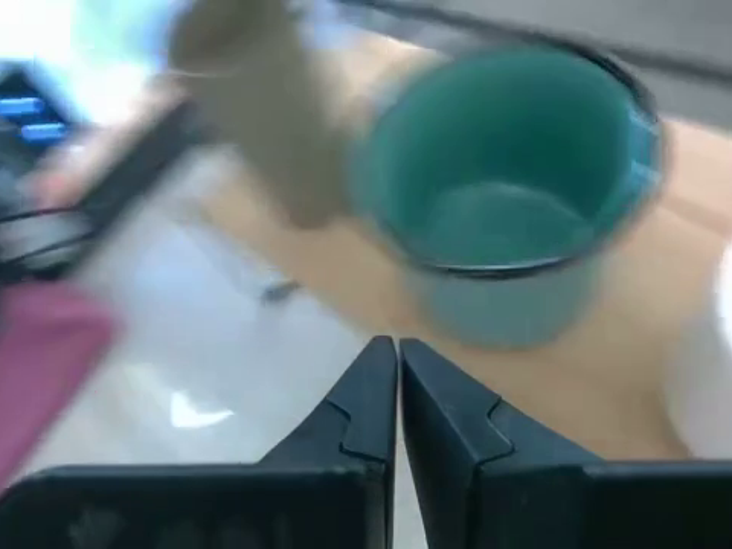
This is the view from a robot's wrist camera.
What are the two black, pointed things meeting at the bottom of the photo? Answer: Gripper fingers
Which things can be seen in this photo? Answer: A green cup-like container with a dark rim, a beige cylindrical object, part of a white object, something pink, and black gripper fingers are in view.
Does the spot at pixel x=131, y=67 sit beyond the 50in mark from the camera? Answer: nope
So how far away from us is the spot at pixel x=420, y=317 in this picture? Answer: 9.9in
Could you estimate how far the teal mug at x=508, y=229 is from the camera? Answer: 9.8in
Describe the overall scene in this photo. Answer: A black gripper points toward a blurry scene with a green, open-topped container on a light wooden surface. A beige cylindrical object stands nearby, and a white object is cut off at the right edge. To the left are a shiny pale floor and something pink.
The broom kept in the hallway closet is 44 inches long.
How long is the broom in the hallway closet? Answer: 44 inches
